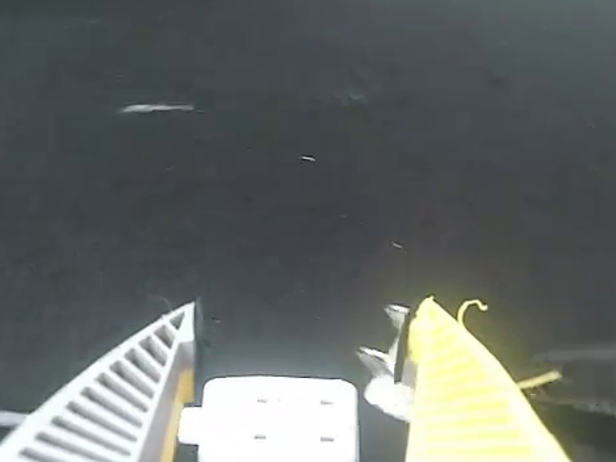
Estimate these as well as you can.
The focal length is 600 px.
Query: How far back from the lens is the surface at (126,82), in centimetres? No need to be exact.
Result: 33 centimetres.
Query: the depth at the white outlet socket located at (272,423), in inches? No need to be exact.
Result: 8 inches.
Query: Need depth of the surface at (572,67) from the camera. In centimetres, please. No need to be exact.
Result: 40 centimetres.
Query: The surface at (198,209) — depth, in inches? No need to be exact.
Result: 11 inches.
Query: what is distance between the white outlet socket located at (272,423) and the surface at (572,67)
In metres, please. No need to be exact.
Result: 0.32 metres.
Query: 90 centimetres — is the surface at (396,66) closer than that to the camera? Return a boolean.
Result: True
